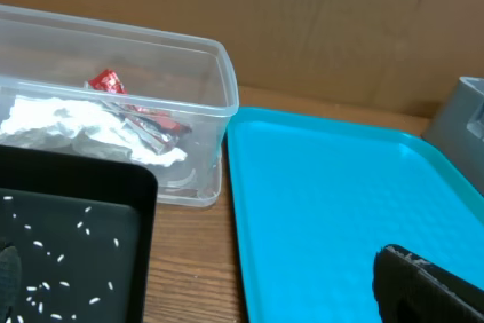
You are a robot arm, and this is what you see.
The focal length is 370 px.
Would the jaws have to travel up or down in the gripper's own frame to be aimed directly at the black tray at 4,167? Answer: Down.
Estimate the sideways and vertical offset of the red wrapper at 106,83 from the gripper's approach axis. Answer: Left 10.5 centimeters; down 6.8 centimeters.
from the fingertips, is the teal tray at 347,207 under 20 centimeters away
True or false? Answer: False.
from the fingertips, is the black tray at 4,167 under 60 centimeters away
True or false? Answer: True.
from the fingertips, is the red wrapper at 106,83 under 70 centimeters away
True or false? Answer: True.
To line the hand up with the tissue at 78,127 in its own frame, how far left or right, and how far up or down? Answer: Left 10.1 centimeters; down 6.6 centimeters.
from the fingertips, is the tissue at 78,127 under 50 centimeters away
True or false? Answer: True.
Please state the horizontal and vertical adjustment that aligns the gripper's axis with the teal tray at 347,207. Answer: Right 15.8 centimeters; down 17.6 centimeters.
